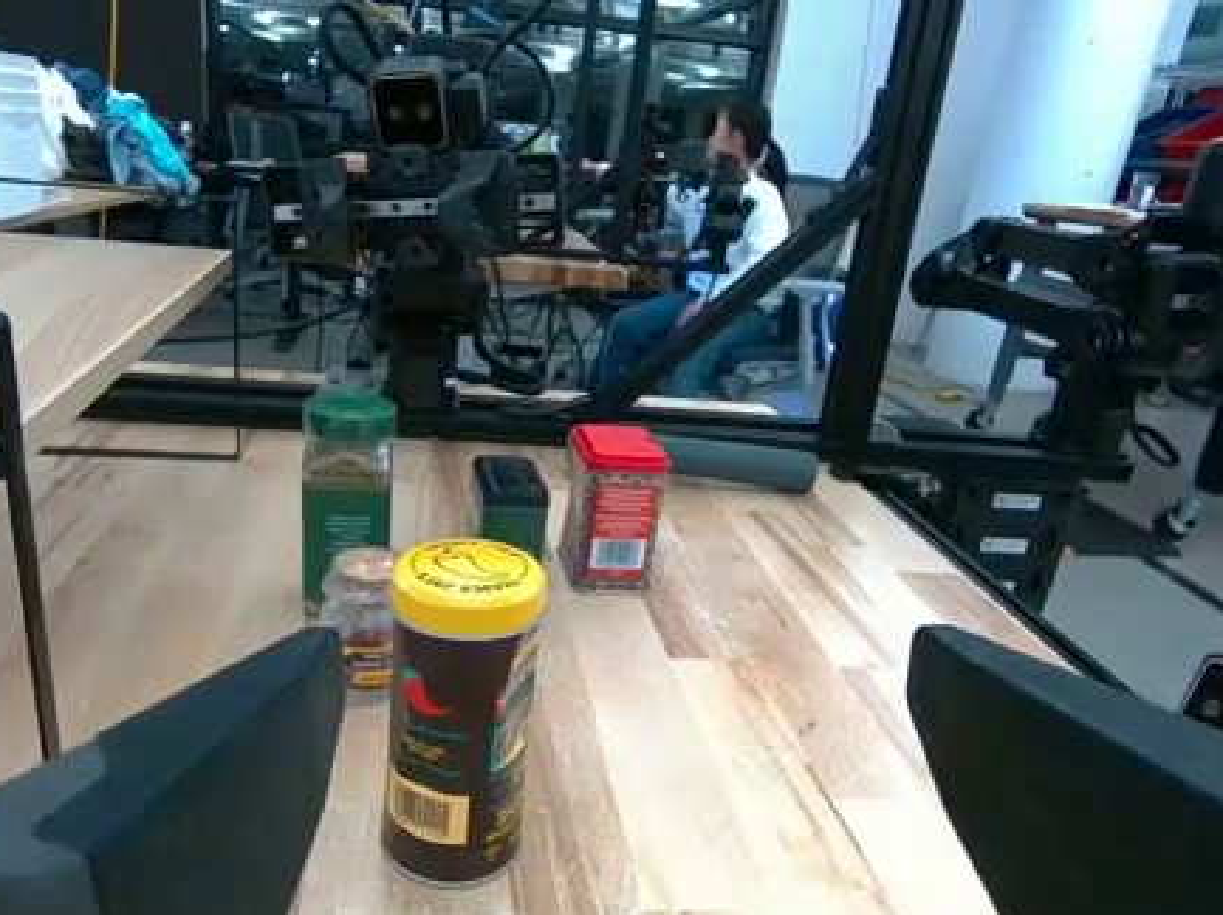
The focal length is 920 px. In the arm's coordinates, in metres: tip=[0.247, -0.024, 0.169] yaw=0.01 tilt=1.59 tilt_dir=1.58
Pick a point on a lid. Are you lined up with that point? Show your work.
Lid: pixel (467, 580)
Spot straight below the gripper: below the picture
Offset right in the picture ≈ -0.033 m
Offset up in the picture ≈ 0.162 m
Picture right, in the arm's axes = (cos(yaw), sin(yaw)) = (cos(0.01), sin(0.01)) = (1.000, 0.010)
Picture up, in the arm's axes = (-sin(yaw), cos(yaw)) = (-0.010, 1.000)
Move = offset right × picture right + offset up × picture up = -0.033 × (1.000, 0.010) + 0.162 × (-0.010, 1.000) = (-0.035, 0.162) m
New position = tip + move = (0.247, -0.024) + (-0.035, 0.162) = (0.212, 0.138) m
Length of the move = √((-0.035)² + 0.162²) = 0.166 m
Lined up (within 0.02 m)? 0.166 ≥ 0.02, so no
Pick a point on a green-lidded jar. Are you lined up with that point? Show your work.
Green-lidded jar: pixel (345, 475)
Spot straight below the gripper: below the picture
Offset right in the picture ≈ -0.107 m
Offset up in the picture ≈ 0.324 m
Picture right, in the arm's axes = (cos(yaw), sin(yaw)) = (cos(0.01), sin(0.01)) = (1.000, 0.010)
Picture up, in the arm's axes = (-sin(yaw), cos(yaw)) = (-0.010, 1.000)
Move = offset right × picture right + offset up × picture up = -0.107 × (1.000, 0.010) + 0.324 × (-0.010, 1.000) = (-0.110, 0.323) m
New position = tip + move = (0.247, -0.024) + (-0.110, 0.323) = (0.137, 0.299) m
Length of the move = √((-0.110)² + 0.323²) = 0.341 m
Lined up (within 0.02 m)? 0.341 ≥ 0.02, so no
